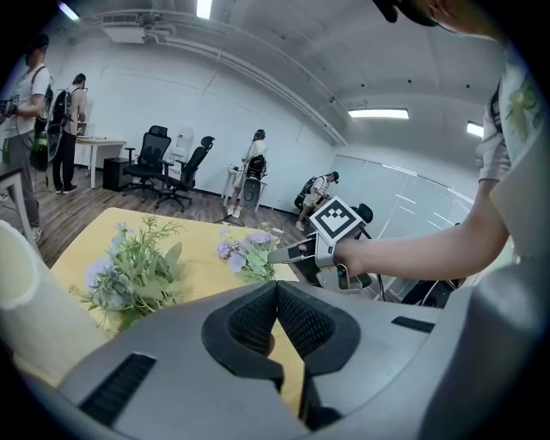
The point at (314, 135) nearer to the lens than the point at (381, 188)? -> no
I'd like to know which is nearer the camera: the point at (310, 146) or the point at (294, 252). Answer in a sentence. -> The point at (294, 252) is nearer the lens.
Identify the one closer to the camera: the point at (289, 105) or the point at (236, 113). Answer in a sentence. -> I'd say the point at (236, 113).
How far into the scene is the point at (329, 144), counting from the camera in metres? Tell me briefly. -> Close to 4.03m.
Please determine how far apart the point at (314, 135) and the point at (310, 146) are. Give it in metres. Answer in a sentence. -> The distance is about 0.41m.
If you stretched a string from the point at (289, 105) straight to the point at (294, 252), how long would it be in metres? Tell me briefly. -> 4.16m
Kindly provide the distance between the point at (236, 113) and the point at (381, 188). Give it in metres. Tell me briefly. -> Around 4.07m.
